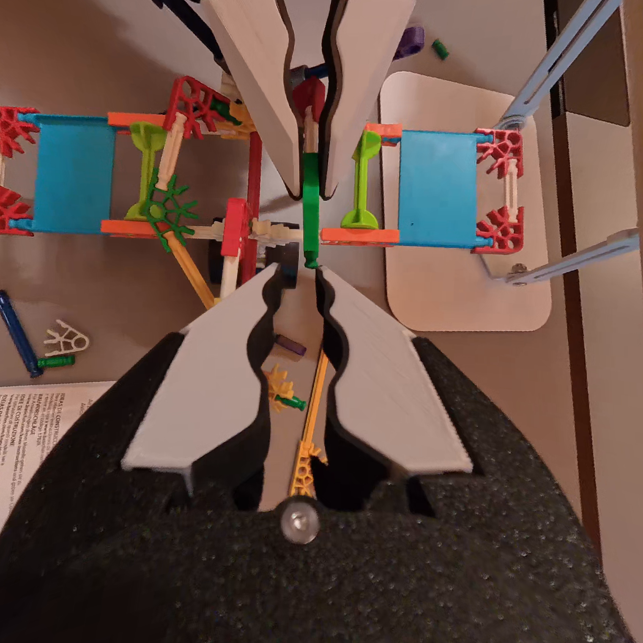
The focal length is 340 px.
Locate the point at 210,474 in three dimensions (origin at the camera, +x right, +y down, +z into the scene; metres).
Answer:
(-0.021, 0.028, 0.064)

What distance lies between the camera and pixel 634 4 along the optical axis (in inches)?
5.93

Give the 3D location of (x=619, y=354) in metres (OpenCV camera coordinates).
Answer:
(0.290, 0.030, 0.354)

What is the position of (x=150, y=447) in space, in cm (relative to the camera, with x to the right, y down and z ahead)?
(-3.3, 2.4, 6.5)

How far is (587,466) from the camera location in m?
0.331

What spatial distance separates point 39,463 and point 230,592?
203 millimetres

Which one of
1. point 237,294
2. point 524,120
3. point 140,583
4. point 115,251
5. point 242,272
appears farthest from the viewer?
point 524,120

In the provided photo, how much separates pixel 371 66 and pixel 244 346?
98 millimetres

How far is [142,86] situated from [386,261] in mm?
219

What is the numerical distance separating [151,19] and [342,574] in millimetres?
335

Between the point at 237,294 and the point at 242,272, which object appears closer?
the point at 237,294

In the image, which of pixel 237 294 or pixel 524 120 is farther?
pixel 524 120

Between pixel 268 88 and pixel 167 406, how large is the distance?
0.100 m

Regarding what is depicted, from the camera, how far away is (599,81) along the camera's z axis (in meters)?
0.375

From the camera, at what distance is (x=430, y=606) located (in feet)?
0.152

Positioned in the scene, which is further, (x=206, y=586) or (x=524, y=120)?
(x=524, y=120)

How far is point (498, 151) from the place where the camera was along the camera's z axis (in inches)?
6.77

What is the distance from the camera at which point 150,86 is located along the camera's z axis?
8.85 inches

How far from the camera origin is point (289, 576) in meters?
0.047

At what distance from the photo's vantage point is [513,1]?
342mm

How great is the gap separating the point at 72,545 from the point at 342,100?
13.1cm

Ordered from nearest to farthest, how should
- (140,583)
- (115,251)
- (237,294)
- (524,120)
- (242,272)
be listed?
(140,583) < (237,294) < (242,272) < (115,251) < (524,120)

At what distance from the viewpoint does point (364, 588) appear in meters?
0.047
